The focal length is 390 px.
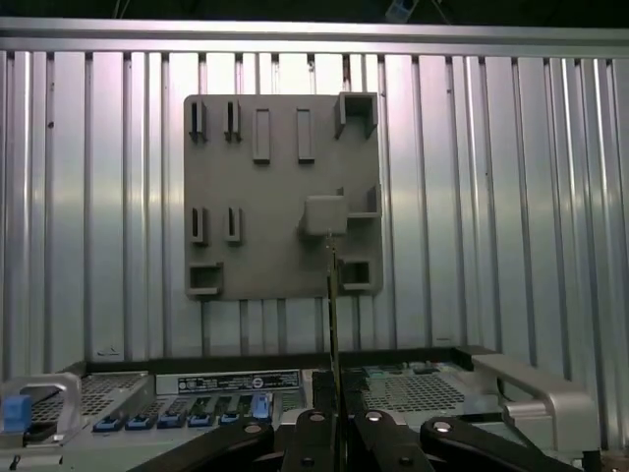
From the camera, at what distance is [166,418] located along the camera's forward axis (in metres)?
0.27

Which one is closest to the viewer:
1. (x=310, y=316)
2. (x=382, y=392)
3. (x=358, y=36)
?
(x=382, y=392)

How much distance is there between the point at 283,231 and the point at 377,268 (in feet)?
0.35

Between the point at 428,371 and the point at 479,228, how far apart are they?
0.17m

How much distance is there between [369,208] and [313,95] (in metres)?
0.14

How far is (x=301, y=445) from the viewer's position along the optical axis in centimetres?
9.8

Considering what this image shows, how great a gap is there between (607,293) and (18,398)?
565mm

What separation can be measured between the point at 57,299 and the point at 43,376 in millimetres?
157

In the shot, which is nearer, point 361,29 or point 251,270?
point 251,270

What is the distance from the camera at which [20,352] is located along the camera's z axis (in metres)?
0.39

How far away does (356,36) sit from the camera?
44.0 cm

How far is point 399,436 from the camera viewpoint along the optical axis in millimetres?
104

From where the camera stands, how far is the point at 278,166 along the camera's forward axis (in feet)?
1.36

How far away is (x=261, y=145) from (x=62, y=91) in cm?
22.2

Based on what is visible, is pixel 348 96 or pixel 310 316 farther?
pixel 310 316

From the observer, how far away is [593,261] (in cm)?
44.6

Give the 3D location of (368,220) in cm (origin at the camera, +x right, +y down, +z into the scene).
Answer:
(5.4, -2.0, 39.5)

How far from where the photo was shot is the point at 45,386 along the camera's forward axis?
0.865 feet

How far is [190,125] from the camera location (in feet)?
1.27

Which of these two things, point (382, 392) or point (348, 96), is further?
point (348, 96)

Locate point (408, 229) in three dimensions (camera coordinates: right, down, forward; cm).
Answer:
(10.3, -1.2, 42.8)

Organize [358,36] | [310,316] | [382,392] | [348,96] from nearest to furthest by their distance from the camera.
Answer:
[382,392]
[348,96]
[310,316]
[358,36]

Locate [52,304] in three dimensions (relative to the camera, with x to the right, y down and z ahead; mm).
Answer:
(-270, 65, 396)
